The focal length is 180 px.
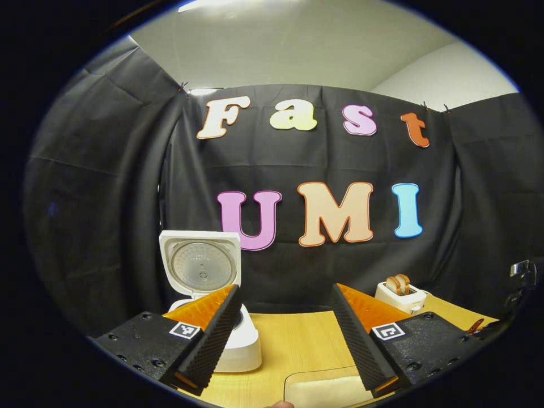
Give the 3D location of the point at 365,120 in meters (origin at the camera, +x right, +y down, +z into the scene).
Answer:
(0.444, -0.471, 0.714)

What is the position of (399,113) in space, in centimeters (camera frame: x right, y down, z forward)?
(67.9, -57.3, 68.8)

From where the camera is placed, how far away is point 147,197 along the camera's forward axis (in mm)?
672

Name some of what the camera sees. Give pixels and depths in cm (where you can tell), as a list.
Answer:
- white rice cooker [246, 343]: 26.6 cm
- rice container [322, 388]

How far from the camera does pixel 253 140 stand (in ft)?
2.660

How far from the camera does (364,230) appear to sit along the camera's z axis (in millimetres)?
677

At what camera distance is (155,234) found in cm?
68.9

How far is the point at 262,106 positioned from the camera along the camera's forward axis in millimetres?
835

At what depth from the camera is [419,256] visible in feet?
2.059

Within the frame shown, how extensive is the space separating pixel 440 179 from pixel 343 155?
1.913 feet

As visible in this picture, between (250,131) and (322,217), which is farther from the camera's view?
(250,131)

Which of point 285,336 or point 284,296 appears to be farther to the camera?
point 284,296

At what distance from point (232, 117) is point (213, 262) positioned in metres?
0.809

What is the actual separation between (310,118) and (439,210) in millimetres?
844

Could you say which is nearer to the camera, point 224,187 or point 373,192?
point 373,192

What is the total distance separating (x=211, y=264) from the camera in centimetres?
47.5

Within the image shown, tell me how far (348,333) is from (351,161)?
2.485 ft

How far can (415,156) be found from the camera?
26.19 inches
